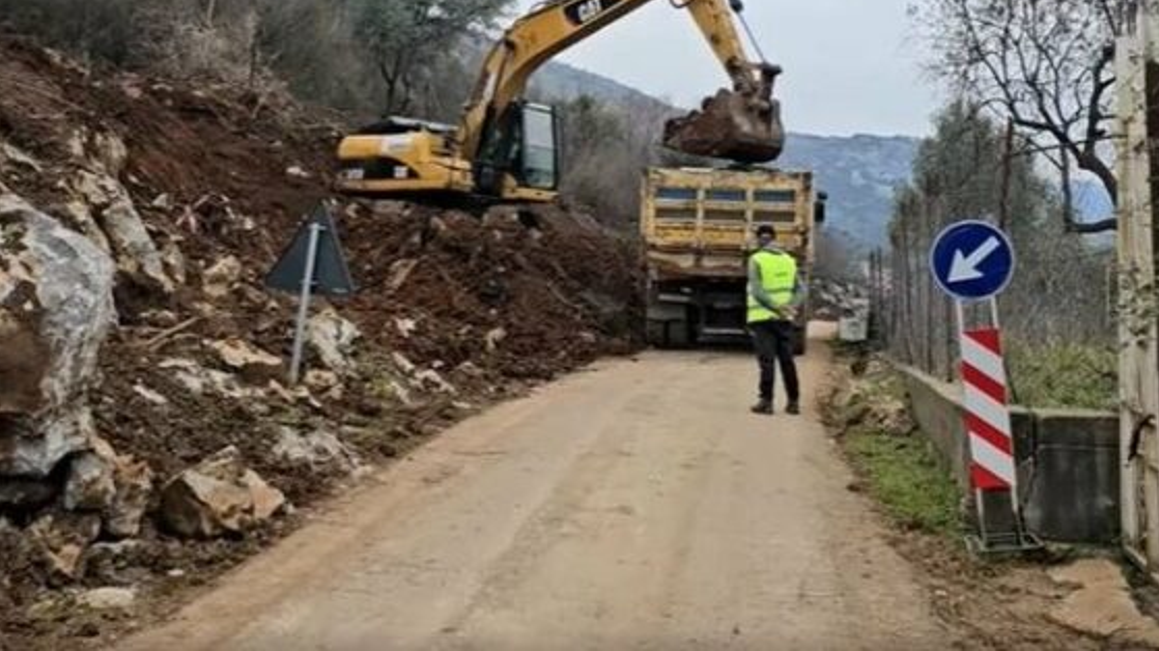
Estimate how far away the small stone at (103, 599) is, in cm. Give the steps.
Endpoints: (76, 598), (136, 598)
Actual span ≈ 27.1 cm
Span in pixels = 136 - 76 = 60 px
Focal length ≈ 1400 px
Distance from the camera = focal length × actual span / span in pixels = 1400 × 27.1 / 60 = 632.3 cm
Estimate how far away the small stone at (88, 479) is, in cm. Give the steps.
Endpoints: (93, 447), (93, 511)
Actual span ≈ 32.8 cm
Span in pixels = 511 - 447 = 64 px
Distance from the camera = focal length × actual span / span in pixels = 1400 × 32.8 / 64 = 717.5 cm
